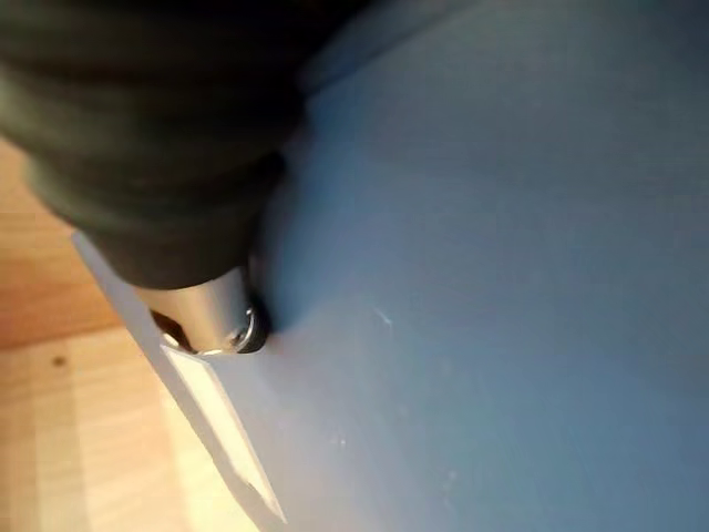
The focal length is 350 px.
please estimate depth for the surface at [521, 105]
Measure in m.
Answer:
0.047 m
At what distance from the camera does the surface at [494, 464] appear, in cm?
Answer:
7.6 cm
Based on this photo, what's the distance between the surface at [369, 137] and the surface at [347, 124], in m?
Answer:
0.006 m
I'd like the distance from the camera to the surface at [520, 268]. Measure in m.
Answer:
0.056 m
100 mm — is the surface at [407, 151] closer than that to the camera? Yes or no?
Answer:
Yes
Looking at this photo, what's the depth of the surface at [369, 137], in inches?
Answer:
2.5 in
